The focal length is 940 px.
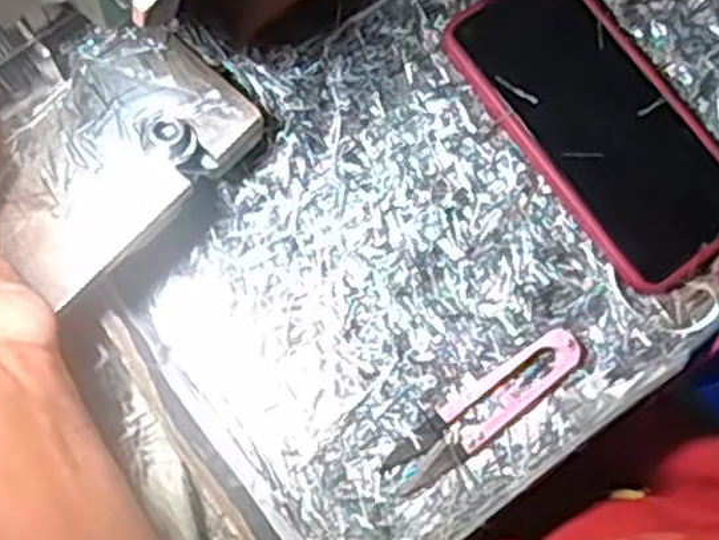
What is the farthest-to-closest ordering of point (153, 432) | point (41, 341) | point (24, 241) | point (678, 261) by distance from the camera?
1. point (678, 261)
2. point (153, 432)
3. point (24, 241)
4. point (41, 341)

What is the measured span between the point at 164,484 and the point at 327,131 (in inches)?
6.63

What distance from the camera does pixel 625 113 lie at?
0.450m

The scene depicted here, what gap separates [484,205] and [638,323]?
0.089m

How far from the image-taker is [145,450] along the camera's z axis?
0.387m

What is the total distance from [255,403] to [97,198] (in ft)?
0.378

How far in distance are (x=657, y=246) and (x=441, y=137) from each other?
110 mm

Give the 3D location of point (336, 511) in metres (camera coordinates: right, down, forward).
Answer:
(-0.010, 0.102, 0.404)

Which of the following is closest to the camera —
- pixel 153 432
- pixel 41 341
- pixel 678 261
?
pixel 41 341

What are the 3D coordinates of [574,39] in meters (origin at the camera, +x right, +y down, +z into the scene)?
(0.105, -0.113, 0.455)

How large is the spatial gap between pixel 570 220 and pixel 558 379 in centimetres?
7.6

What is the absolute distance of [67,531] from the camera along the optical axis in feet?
0.935

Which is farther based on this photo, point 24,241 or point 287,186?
point 287,186

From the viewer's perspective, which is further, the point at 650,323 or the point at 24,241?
the point at 650,323

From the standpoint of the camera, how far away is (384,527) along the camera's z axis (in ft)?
1.325

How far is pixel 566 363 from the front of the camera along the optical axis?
1.396 feet

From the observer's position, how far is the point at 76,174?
364 millimetres

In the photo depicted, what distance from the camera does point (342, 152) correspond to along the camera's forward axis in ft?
1.395

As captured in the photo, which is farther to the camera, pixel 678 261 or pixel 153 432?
pixel 678 261

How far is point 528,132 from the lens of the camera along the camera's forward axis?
1.444ft

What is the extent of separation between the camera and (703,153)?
44.8cm

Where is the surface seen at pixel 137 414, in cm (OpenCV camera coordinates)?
(-9.3, 6.0, 39.4)

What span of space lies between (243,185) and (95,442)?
153mm
